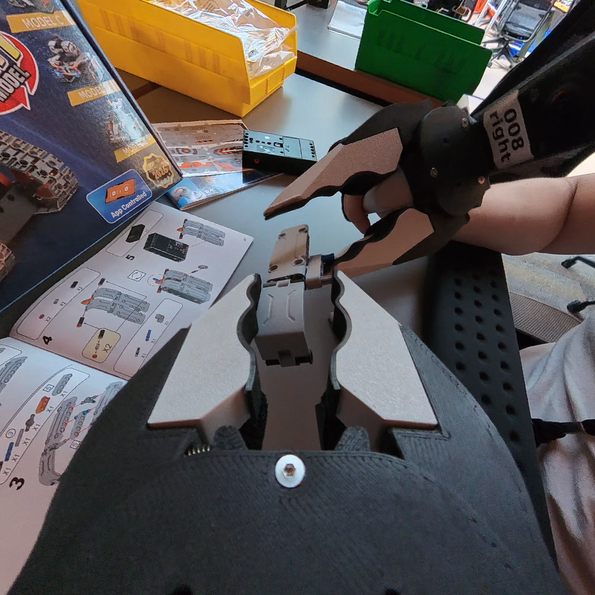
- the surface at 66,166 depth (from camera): 19.4 centimetres
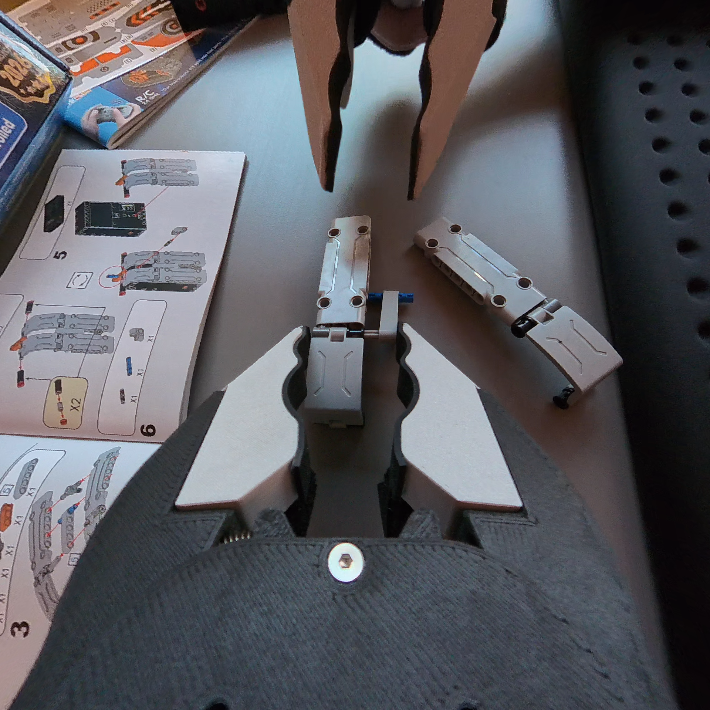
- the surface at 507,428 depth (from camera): 8.0 centimetres
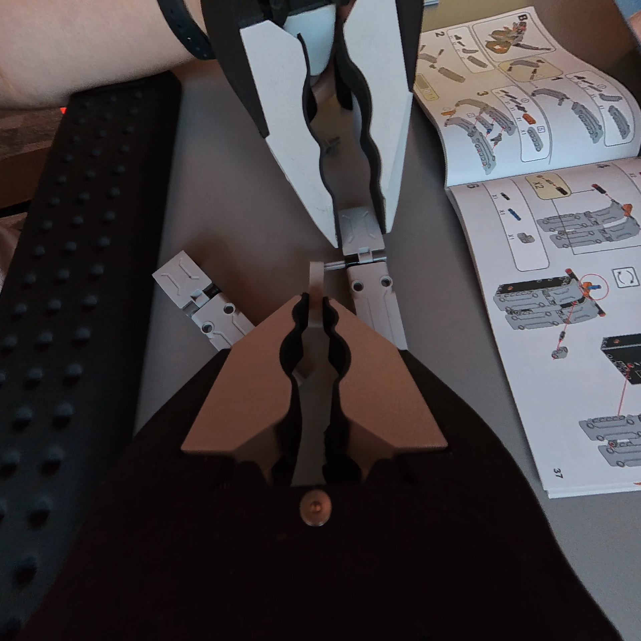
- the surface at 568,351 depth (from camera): 14.4 centimetres
